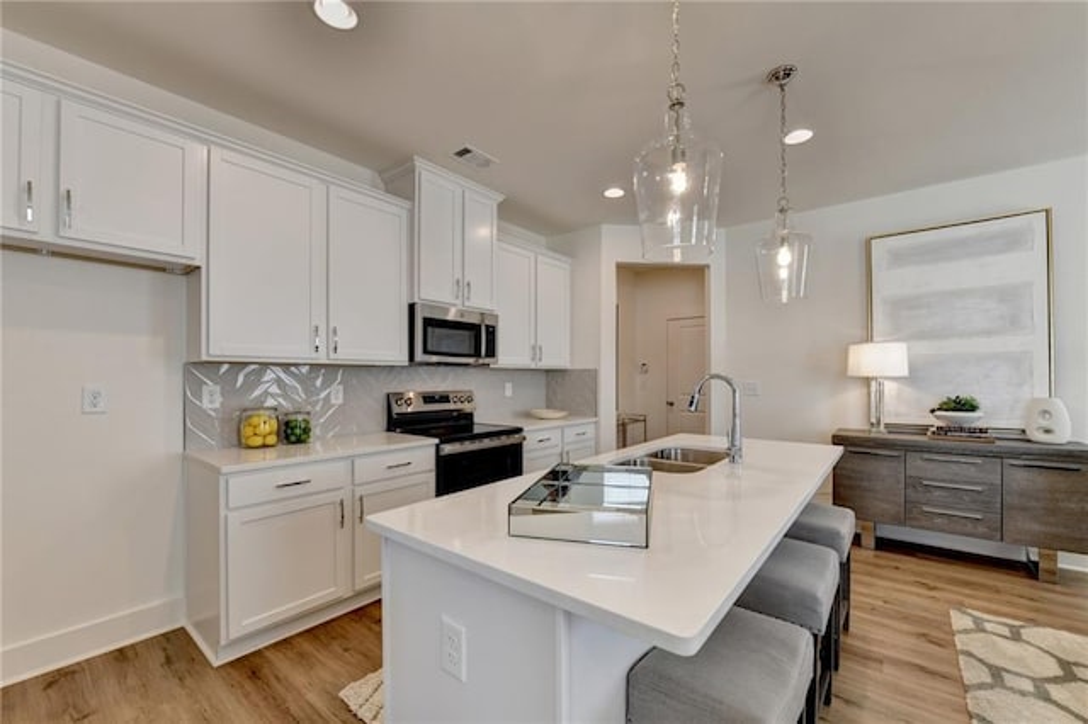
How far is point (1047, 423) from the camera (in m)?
2.918
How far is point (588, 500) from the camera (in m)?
1.151
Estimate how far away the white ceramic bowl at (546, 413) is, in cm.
415.2
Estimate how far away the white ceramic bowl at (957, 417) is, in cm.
320.4
